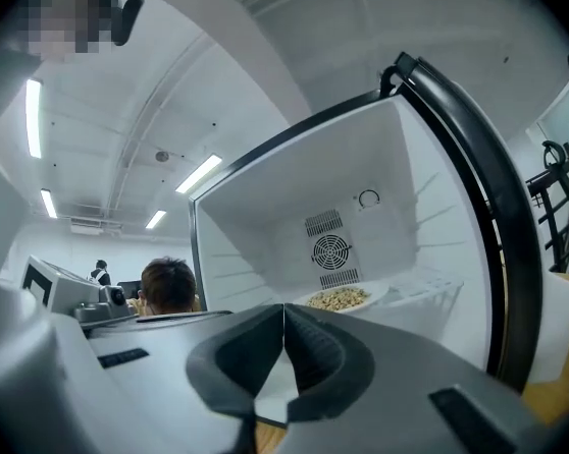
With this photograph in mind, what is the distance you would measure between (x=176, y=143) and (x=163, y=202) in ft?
5.446

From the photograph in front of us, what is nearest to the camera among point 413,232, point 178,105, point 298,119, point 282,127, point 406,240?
point 413,232

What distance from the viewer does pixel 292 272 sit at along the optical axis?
1.250 feet

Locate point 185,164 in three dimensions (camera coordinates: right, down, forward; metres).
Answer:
(-1.875, -1.198, 2.516)

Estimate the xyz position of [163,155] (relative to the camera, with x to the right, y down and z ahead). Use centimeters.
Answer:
(-204.3, -123.5, 209.1)

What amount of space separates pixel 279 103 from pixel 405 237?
1174 millimetres

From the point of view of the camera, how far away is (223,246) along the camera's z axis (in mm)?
295

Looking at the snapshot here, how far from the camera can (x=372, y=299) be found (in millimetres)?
161

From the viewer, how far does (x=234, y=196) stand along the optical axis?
0.907ft

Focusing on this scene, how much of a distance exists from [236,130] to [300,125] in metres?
2.738

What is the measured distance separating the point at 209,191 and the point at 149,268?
0.397 meters

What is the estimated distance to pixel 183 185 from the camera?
7.711 ft

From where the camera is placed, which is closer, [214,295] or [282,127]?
[214,295]

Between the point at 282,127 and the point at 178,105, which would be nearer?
the point at 178,105

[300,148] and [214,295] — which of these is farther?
[214,295]

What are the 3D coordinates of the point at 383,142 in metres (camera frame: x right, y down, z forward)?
(0.155, -0.134, 0.200)

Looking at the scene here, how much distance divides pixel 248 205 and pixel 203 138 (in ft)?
9.076

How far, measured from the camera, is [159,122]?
1.649 meters

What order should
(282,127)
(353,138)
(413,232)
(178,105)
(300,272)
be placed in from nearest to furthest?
(353,138) < (413,232) < (300,272) < (178,105) < (282,127)

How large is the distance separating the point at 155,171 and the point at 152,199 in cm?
80.6

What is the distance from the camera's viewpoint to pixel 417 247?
23.1 centimetres

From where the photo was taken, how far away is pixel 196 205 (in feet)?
0.882

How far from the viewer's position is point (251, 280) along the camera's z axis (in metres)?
0.331
